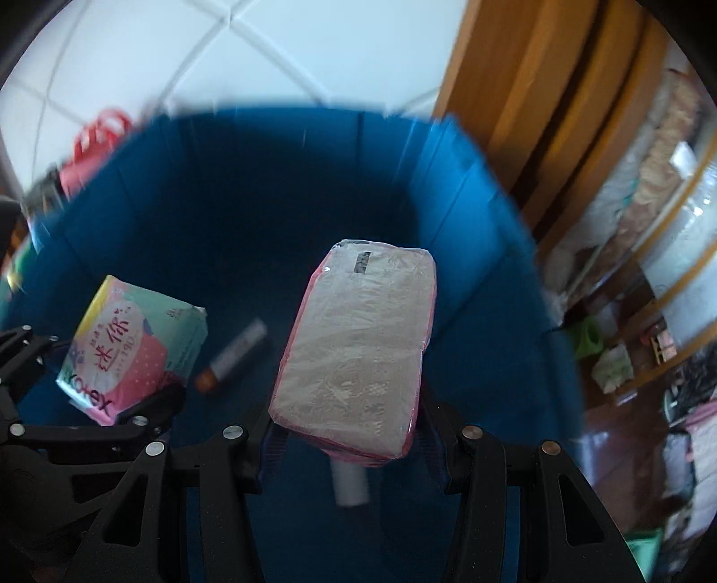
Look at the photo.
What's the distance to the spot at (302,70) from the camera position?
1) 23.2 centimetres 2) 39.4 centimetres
2

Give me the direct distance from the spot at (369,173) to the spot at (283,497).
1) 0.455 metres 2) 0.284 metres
1

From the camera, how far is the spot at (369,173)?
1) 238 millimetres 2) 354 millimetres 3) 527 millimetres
2

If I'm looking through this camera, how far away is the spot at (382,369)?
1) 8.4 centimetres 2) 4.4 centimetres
1

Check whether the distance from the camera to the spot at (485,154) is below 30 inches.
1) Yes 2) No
1

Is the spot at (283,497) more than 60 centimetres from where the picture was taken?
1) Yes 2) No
2

